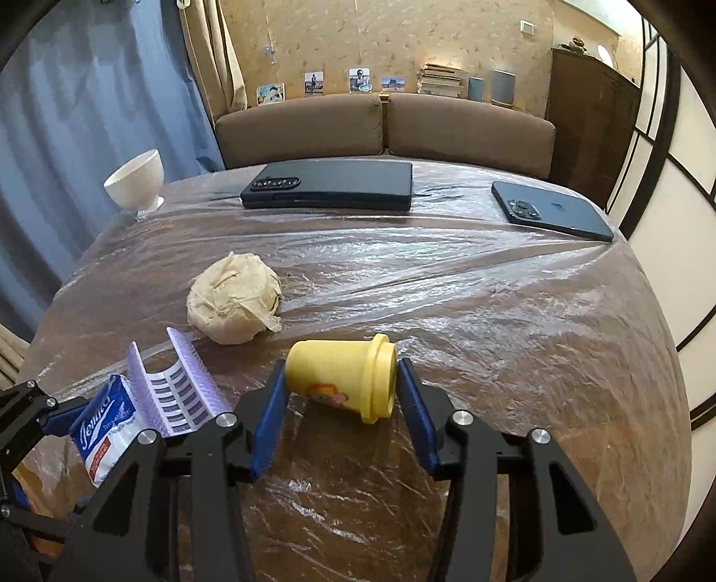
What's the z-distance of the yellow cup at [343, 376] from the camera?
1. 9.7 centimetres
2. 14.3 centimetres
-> 1. 9.7 centimetres
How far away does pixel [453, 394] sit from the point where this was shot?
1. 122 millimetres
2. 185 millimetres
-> 1. 122 millimetres
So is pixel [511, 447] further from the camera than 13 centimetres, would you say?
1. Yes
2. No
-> 2. No
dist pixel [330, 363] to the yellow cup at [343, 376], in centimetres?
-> 0.7 centimetres
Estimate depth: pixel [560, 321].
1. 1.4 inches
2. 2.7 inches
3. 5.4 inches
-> 3. 5.4 inches
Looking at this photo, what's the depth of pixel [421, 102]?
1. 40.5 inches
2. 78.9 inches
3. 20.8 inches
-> 1. 40.5 inches
